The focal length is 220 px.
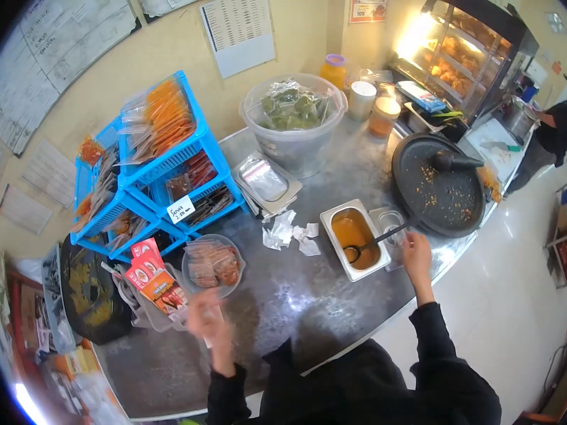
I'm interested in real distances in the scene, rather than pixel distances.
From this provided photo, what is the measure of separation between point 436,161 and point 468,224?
0.239 metres

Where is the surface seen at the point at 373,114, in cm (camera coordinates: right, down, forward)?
(30.8, -34.1, 66.2)

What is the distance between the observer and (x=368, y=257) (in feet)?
1.678

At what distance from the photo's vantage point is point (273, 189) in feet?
1.802

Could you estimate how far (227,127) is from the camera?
849mm

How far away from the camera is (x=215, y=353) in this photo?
31.7cm

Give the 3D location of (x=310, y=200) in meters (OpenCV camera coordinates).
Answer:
(0.080, -0.036, 0.660)

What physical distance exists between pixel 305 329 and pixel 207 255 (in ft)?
1.029

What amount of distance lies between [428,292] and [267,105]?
2.002 feet

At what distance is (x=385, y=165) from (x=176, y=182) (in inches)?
24.78

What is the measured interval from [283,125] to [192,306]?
42.1cm

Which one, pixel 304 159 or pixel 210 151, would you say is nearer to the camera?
pixel 210 151

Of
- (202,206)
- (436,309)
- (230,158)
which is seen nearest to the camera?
(436,309)

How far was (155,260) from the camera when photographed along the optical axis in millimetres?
484

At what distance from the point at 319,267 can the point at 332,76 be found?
60.1 centimetres

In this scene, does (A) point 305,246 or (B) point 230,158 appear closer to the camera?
(A) point 305,246

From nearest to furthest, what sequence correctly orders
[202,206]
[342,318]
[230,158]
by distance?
[342,318], [202,206], [230,158]

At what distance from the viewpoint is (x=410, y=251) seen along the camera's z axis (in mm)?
442

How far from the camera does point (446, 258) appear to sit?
0.523 meters

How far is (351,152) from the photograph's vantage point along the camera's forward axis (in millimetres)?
675

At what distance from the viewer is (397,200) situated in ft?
1.989

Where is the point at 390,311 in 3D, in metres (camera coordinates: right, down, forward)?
(0.287, 0.273, 0.501)
